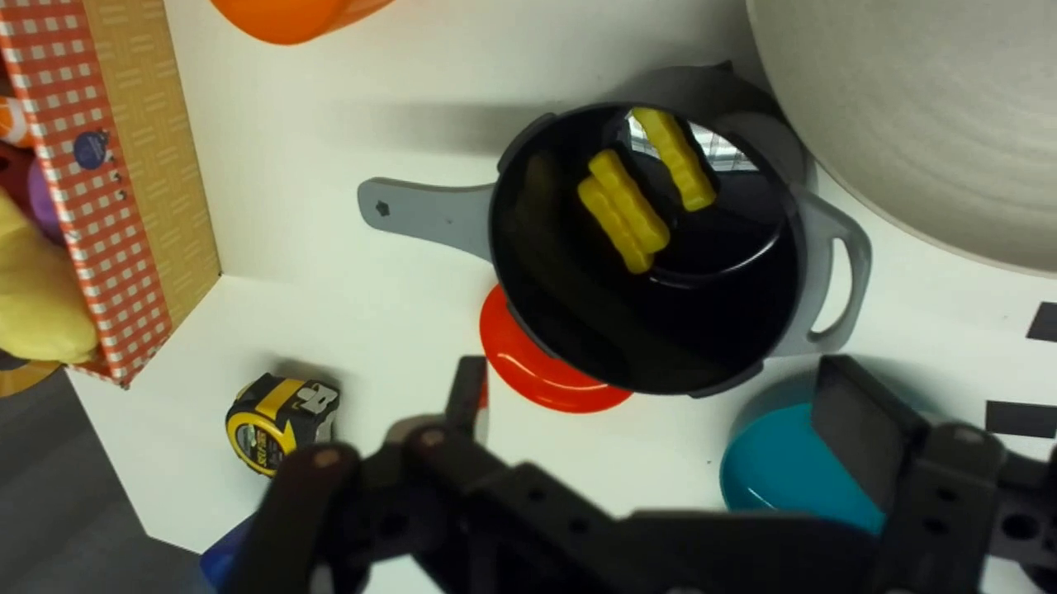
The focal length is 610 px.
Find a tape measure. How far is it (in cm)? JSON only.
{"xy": [281, 415], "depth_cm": 39.9}
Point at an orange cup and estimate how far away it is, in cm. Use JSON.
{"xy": [277, 25], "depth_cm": 22.7}
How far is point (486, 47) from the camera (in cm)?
28.1
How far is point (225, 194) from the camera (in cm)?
38.5
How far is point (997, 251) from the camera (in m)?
0.217
